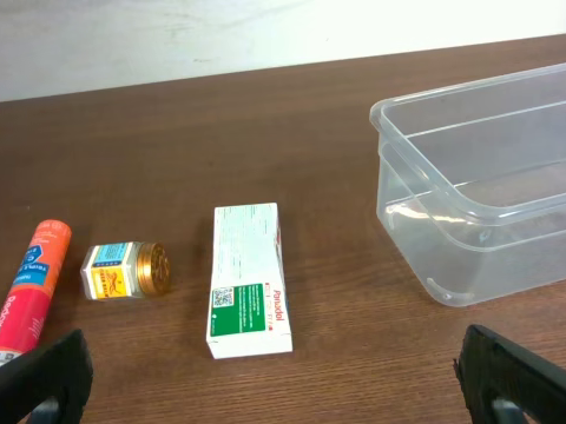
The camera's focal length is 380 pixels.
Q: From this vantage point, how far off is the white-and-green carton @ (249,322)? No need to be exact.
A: 23 cm.
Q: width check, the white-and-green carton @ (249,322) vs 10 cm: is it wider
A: No.
